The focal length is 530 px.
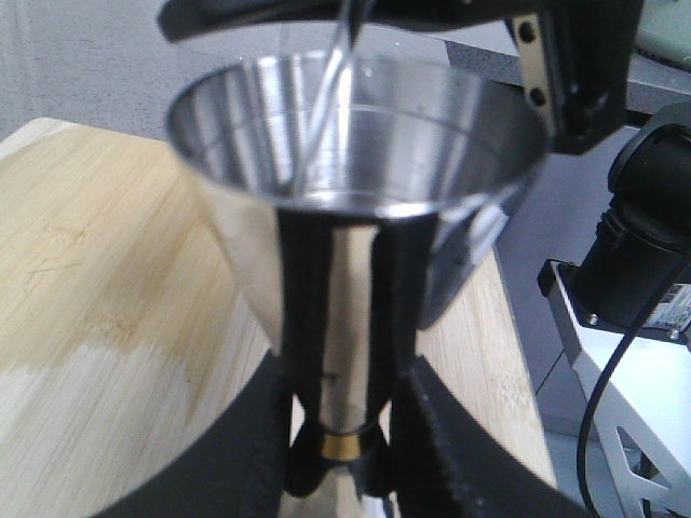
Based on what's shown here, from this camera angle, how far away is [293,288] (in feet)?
0.248

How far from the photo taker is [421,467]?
86 mm

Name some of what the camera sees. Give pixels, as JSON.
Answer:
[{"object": "jigger", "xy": [356, 206]}]

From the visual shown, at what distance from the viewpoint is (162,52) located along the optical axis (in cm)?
49.8

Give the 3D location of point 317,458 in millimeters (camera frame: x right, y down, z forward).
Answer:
(-5, 42, 102)

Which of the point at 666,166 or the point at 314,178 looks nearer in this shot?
the point at 314,178

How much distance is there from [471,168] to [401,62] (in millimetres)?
29

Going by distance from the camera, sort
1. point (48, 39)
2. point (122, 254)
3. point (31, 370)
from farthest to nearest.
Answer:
point (48, 39) > point (122, 254) > point (31, 370)

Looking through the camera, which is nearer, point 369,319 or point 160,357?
point 369,319

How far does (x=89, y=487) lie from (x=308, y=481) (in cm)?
9.0

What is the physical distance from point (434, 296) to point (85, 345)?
16.2 cm

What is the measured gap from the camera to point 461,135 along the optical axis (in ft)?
0.384

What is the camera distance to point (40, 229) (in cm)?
24.4

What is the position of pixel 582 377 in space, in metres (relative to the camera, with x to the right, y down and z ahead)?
(0.192, 0.114, 0.437)

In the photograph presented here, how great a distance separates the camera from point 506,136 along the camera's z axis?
0.349 feet

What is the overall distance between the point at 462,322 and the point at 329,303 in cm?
18.1

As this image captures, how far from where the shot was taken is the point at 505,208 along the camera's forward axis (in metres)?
0.079

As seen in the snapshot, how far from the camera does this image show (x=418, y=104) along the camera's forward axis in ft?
0.396
